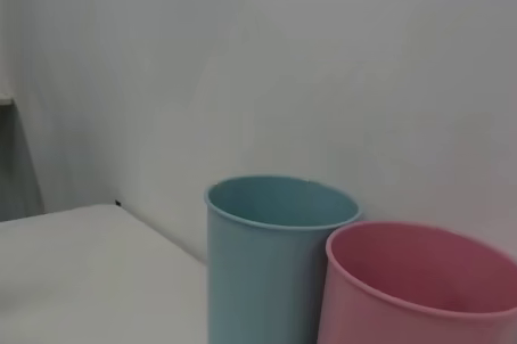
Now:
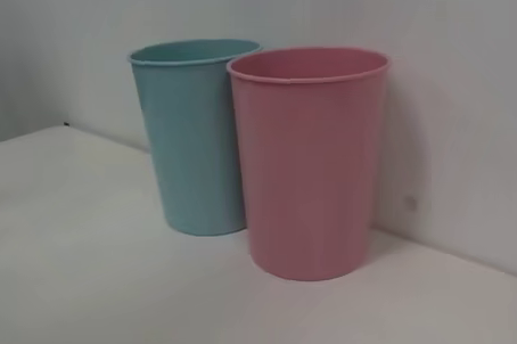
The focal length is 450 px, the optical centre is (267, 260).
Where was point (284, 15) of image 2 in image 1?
[388, 175]
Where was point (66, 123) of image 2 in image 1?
[118, 202]
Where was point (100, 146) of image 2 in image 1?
[149, 240]
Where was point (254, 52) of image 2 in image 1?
[355, 222]
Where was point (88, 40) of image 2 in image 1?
[160, 134]
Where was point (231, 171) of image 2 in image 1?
[298, 342]
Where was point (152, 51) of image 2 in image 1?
[231, 184]
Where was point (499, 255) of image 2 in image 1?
out of view
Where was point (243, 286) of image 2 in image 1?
out of view
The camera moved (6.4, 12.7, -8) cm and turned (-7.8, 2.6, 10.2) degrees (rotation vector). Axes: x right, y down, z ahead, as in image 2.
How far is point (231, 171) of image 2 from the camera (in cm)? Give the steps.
Match in image 1: (298, 342)
Lens distortion: small
Corrected for the turn = (298, 342) rotated by (7.8, -2.6, -10.2) degrees = (286, 275)
Disparity in y = 275 - 171 = 104 px
Pixels from centre = 275 - 260 = 15 px
Depth = (focal length * move down - pixels from centre * move ahead) / disparity = (450 * 12.7 - 15 * (-8)) / 104 = (5715 - (-120)) / 104 = 5835 / 104 = 56.1 cm
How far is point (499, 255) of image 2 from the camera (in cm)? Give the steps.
Match in image 1: out of view, so can't triangulate
Estimated depth ~ 51.0 cm
